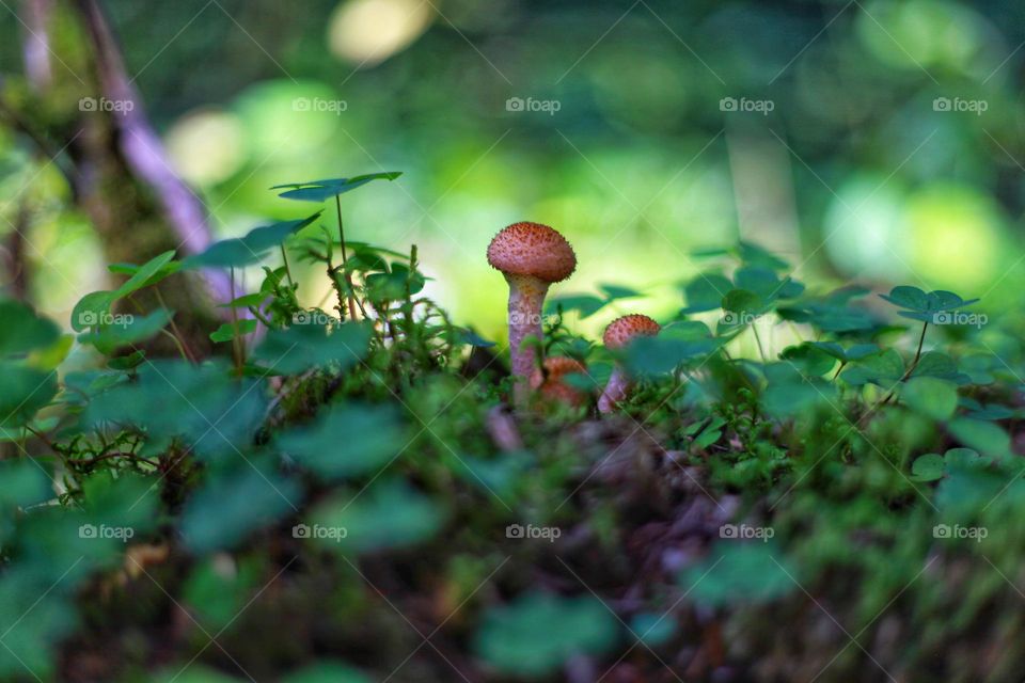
Question: Estimate depth: the mushroom stem seen at [524, 326]. (in m)
Answer: About 0.398 m.

Question: What's the length of the vector from the mushroom seen at [529, 285] to the spot at [799, 559], in m?
Answer: About 0.130 m.

Question: Let me know the depth of the textured mushroom cap seen at [532, 252]. (in m)
Answer: About 0.388 m.

Question: Guess how far the clover stem seen at [346, 261] is from the lens. (in m)
Answer: About 0.375 m.

Question: depth from camera for the mushroom seen at [529, 285]
(in m)
Answer: About 0.402 m.

Question: The spot at [114, 208] farther than the spot at [799, 559] by, in m?
Answer: About 0.203 m.

